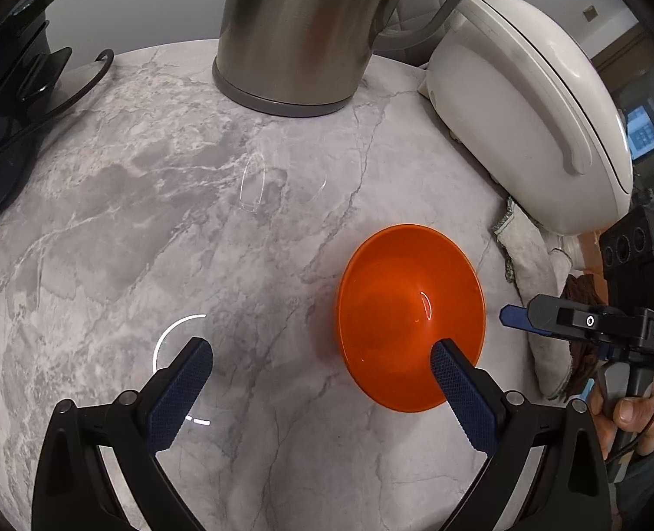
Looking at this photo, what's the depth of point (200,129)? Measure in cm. 18.0 cm
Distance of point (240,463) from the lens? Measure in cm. 13.6 cm
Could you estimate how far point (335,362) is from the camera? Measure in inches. 6.8 in
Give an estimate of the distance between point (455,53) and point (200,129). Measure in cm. 25.4 cm
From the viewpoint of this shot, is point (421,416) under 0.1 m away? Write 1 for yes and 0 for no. 0
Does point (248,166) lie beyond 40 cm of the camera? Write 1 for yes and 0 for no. 0
